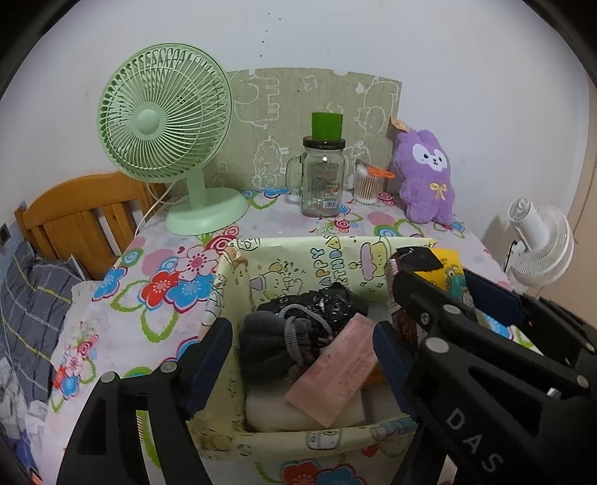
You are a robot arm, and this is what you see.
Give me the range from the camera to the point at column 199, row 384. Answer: 2.7 in
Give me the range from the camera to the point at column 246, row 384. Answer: 6.0 in
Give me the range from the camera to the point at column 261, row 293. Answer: 8.6 in
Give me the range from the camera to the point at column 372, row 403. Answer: 6.5 in
